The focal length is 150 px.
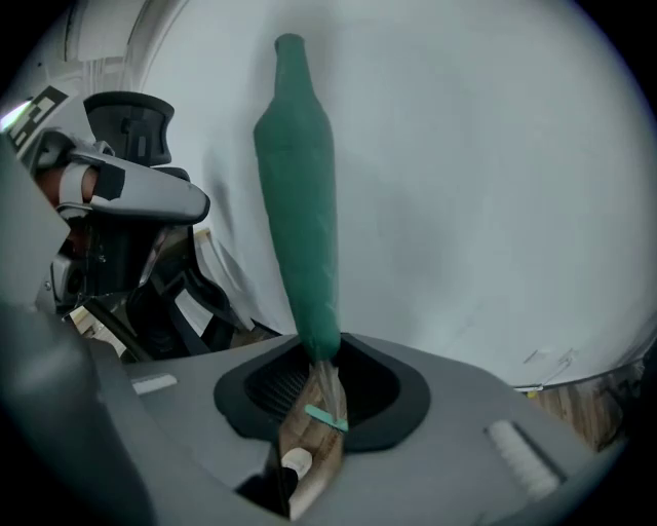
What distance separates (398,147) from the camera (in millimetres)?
221

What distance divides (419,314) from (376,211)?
30.8 centimetres

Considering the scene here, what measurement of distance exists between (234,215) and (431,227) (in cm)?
59.0

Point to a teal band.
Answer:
(325,415)

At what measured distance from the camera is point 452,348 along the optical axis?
0.385 metres

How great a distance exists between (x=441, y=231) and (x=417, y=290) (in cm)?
15.6

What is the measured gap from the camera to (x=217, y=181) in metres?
0.457

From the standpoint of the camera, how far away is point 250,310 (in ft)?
2.945

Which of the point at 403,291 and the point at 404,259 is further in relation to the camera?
the point at 403,291

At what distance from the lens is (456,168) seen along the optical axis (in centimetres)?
19.4

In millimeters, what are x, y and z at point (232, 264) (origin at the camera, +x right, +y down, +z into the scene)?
(-453, 29, 696)

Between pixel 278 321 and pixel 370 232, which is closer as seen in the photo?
pixel 370 232

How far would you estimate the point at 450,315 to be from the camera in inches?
13.18

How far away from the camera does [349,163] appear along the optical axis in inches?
10.74

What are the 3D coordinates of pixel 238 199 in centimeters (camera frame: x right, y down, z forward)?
(-28.3, -19.3, 45.5)

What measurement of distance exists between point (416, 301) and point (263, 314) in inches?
31.17

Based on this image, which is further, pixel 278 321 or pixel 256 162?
pixel 278 321

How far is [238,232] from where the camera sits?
1.784ft
